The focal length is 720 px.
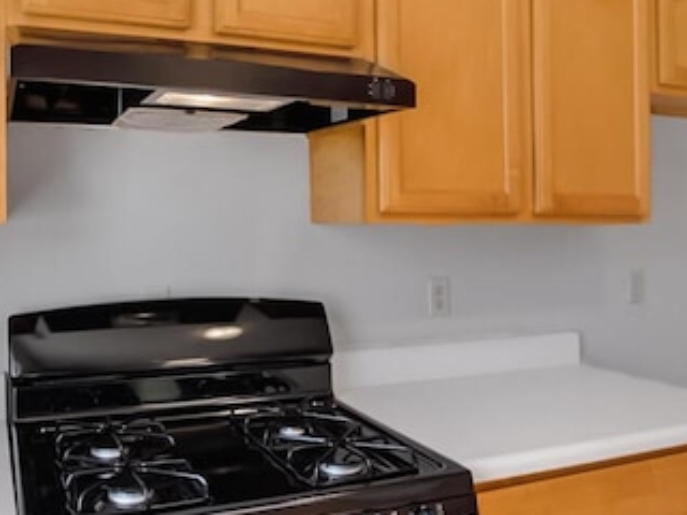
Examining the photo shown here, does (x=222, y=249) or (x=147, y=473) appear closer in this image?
(x=147, y=473)

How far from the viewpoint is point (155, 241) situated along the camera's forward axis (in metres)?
1.82

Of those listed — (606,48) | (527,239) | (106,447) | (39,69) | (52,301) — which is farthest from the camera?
(527,239)

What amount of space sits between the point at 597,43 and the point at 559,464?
116 cm

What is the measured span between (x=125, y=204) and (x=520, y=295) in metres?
1.33

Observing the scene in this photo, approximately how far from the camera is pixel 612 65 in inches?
82.1

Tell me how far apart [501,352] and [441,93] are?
0.92 meters

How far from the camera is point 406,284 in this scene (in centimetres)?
221

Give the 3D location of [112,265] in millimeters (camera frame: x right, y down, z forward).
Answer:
(-592, 19, 1773)

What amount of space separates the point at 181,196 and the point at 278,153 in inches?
12.1

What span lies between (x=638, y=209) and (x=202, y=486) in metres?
1.51

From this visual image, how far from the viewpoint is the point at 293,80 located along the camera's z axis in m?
1.39

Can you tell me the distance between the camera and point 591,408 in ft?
6.30

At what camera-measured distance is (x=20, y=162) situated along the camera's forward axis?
1657 mm

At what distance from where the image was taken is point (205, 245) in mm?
1890

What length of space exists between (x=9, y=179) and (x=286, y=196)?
0.74m

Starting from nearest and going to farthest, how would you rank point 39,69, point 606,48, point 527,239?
point 39,69, point 606,48, point 527,239

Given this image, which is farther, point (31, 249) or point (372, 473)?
point (31, 249)

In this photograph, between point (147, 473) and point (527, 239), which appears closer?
point (147, 473)

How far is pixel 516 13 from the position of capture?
1.91 meters

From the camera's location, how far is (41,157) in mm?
1678

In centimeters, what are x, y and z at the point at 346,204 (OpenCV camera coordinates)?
(0, -14, 184)

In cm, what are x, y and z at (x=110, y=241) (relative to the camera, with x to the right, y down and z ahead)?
(-60, -4, 177)
